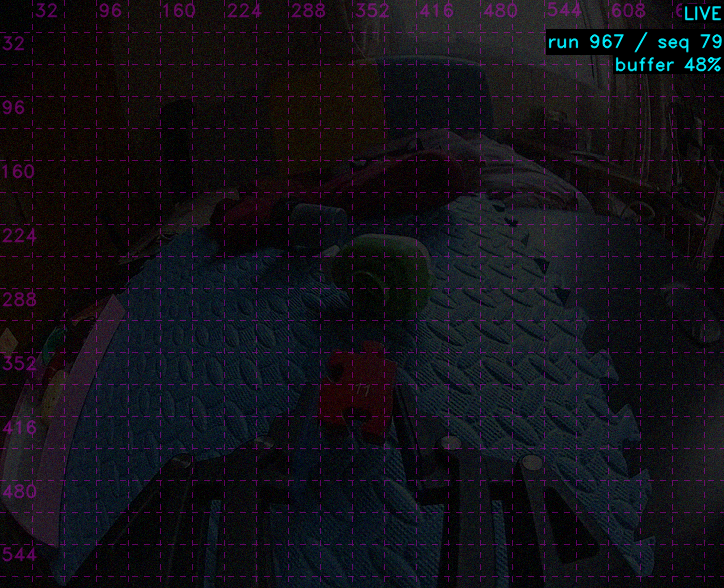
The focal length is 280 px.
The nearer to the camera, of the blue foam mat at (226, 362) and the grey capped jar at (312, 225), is the blue foam mat.
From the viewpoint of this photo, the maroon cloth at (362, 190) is 28.6 cm away.
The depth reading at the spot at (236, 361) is 18.3 cm.
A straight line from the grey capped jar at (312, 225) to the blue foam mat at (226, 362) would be 14.3 cm long.
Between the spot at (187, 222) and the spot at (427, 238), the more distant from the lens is the spot at (187, 222).
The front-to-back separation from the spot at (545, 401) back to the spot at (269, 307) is 9.6 cm.
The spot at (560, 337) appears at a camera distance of 15.5 cm.
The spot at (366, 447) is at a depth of 12.8 cm.
